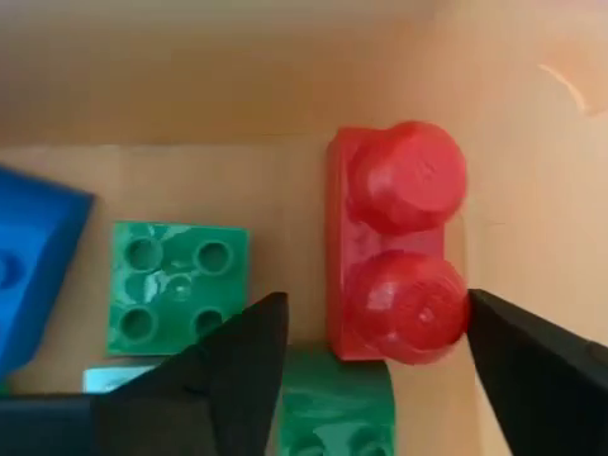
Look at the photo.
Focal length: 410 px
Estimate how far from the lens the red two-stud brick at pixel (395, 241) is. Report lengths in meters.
Roughly 0.101 m
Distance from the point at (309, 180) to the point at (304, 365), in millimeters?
Roughly 54 mm
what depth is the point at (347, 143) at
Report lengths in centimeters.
Roughly 10.0 cm
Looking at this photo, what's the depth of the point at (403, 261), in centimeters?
Roughly 9.4 cm
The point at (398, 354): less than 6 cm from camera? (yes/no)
No
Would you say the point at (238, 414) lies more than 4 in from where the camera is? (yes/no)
No
